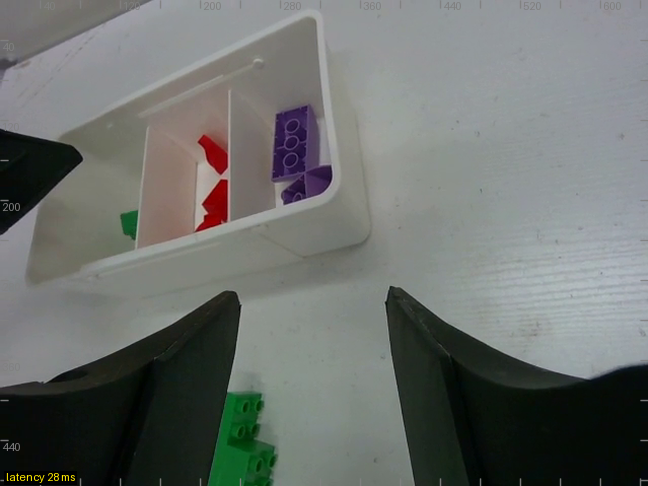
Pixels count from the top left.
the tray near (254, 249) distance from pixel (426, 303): 12 centimeters
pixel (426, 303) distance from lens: 26 centimeters
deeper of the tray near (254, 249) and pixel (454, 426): the tray near (254, 249)
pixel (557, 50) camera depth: 28 centimeters
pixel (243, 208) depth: 29 centimeters
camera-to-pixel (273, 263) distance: 31 centimeters
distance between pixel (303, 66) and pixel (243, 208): 11 centimeters
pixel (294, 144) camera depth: 33 centimeters
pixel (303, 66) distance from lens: 29 centimeters
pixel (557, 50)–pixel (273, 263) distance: 25 centimeters
